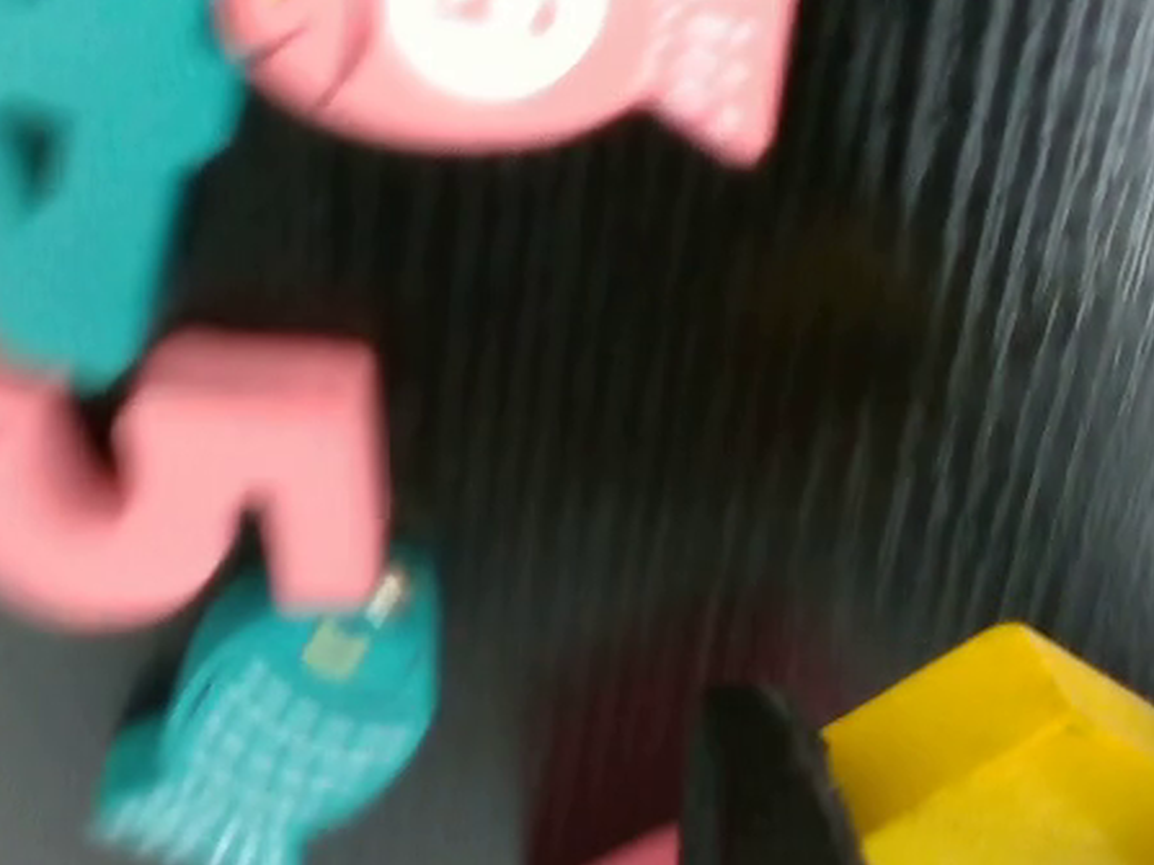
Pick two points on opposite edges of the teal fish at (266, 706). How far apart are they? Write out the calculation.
True span ≈ 2.4 cm
Edges: (186, 648), (385, 792)
Span in the image = √((385 - 186)² + (792 - 648)²) = 246 px
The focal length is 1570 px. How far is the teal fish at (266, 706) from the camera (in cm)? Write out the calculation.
Distance from the camera = focal length × true span / span in the image = 1570 × 2.4 / 246 = 15.3 cm
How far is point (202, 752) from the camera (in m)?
0.15
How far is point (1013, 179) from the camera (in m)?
0.13
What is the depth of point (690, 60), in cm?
11.2
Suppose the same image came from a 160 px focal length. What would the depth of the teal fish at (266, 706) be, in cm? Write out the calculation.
Distance from the camera = focal length × true span / span in the image = 160 × 2.4 / 246 = 1.6 cm
